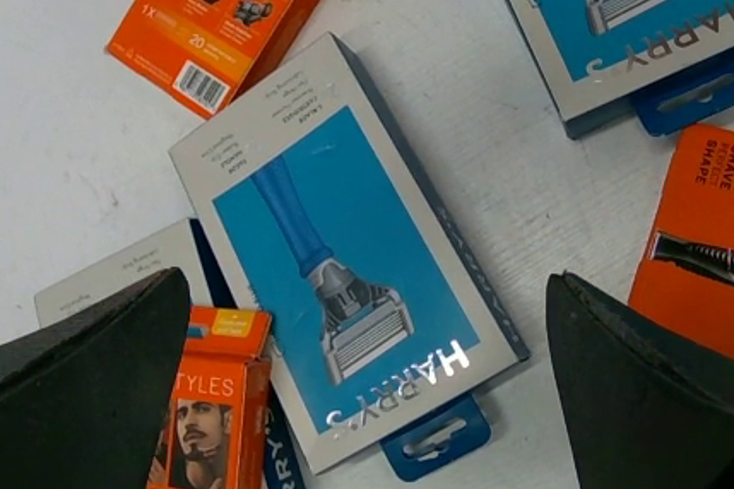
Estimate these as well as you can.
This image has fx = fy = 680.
Q: Laying a cloth over one half of the frame, left or right, which half leaves the box at pixel [618, 5] uncovered?
A: left
Q: To move the box at pixel [618, 5] away from the middle of the image, do I slide it right or left?
A: right
